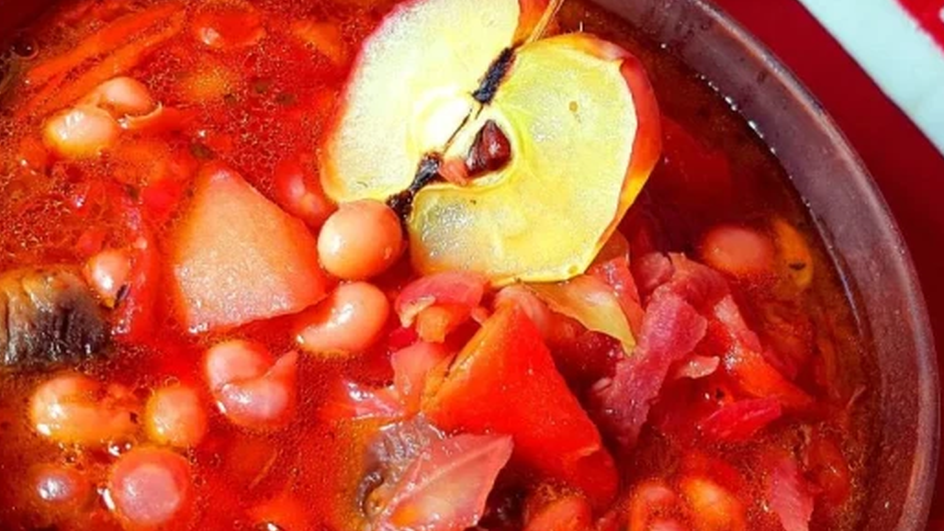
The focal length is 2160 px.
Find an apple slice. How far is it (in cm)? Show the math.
Position in the image: (494, 127)
Edge pixels: (373, 35), (619, 219)
Span in the image = √((619 - 373)² + (219 - 35)²) = 307 px
Real span ≈ 4.4 cm
Distance from the camera = focal length × real span / span in the image = 2160 × 4.4 / 307 = 31.0 cm
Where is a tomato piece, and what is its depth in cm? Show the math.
Position in the image: (524, 405)
Edge pixels: (465, 348), (614, 495)
Span in the image = √((614 - 465)² + (495 - 348)²) = 209 px
Real span ≈ 2.9 cm
Distance from the camera = focal length × real span / span in the image = 2160 × 2.9 / 209 = 30.0 cm
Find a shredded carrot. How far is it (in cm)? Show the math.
Position in the image: (100, 70)
Edge pixels: (19, 114), (184, 21)
Span in the image = √((184 - 19)² + (114 - 21)²) = 189 px
Real span ≈ 2.8 cm
Distance from the camera = focal length × real span / span in the image = 2160 × 2.8 / 189 = 32.0 cm
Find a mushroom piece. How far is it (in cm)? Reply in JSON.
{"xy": [30, 320], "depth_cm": 29.1}
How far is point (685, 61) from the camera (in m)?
0.344
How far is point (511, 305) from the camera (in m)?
0.300
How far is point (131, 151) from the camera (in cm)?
31.3
